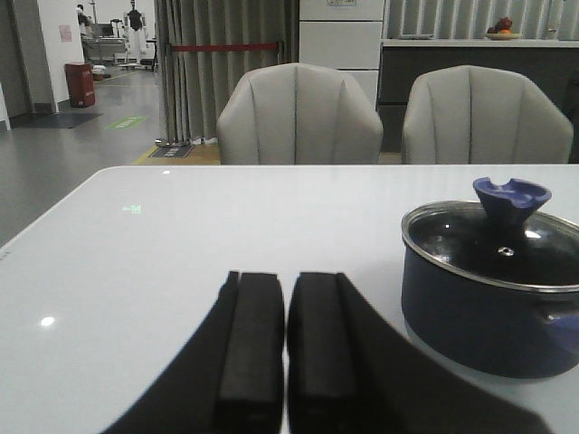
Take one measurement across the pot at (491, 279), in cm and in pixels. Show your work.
True size ≈ 15.9 cm
Edge pixels: (490, 182), (490, 372)
Size in pixels = 372 − 182 = 190 px
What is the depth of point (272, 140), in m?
1.356
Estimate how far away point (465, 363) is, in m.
0.366
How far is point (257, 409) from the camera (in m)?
0.070
